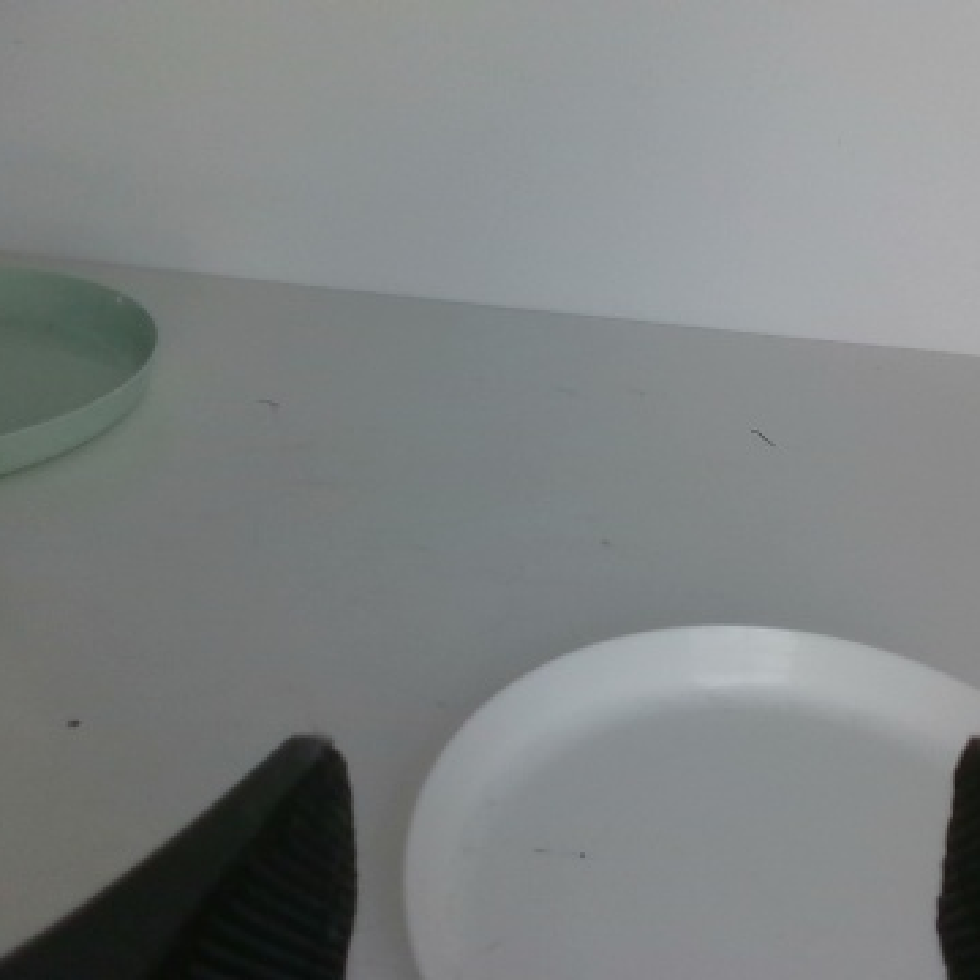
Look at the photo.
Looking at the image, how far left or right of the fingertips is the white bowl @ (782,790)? Right: 47 millimeters
